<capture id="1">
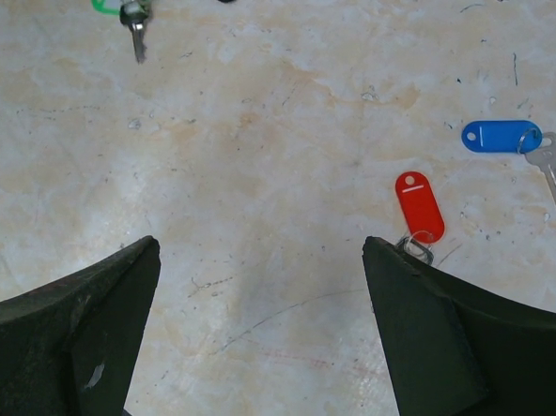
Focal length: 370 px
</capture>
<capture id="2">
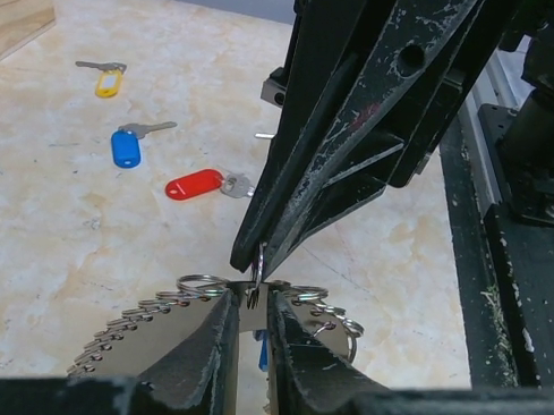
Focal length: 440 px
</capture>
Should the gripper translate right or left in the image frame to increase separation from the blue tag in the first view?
left

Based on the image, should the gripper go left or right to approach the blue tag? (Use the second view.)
left

